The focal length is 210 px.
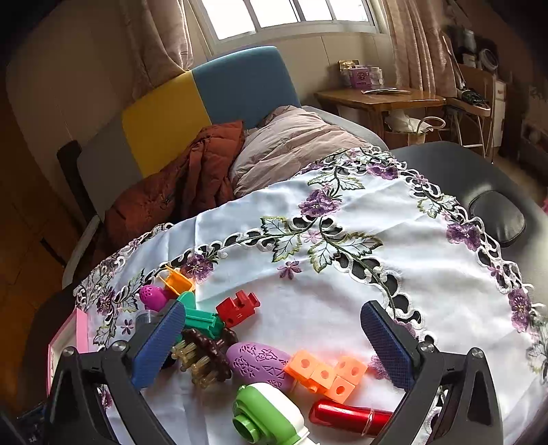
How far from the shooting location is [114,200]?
801 mm

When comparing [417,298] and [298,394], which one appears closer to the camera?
[298,394]

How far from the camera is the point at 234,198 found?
55.7 cm

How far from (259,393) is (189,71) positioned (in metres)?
1.03

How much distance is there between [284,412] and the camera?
0.11 m

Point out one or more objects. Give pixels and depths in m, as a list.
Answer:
- orange block (325, 373): 0.141 m
- red block (239, 306): 0.214 m
- green toy (267, 414): 0.112 m
- purple brush handle (260, 359): 0.166 m
- pale cushion (294, 140): 0.484 m
- tablecloth (376, 239): 0.244 m

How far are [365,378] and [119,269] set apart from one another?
469 millimetres

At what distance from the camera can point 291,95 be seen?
0.73 meters

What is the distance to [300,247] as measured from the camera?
27.4 cm

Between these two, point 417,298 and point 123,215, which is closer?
point 417,298

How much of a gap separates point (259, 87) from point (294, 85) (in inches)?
14.29

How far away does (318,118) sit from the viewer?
549mm

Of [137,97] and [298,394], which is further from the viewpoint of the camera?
[137,97]

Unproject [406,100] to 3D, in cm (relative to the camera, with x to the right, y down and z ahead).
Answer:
(54.2, -56.4, 58.1)

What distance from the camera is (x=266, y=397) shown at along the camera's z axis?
12.4cm

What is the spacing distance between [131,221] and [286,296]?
59.3 centimetres

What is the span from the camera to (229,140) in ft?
1.96

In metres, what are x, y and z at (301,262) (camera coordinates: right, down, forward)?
(0.035, 0.028, 0.255)
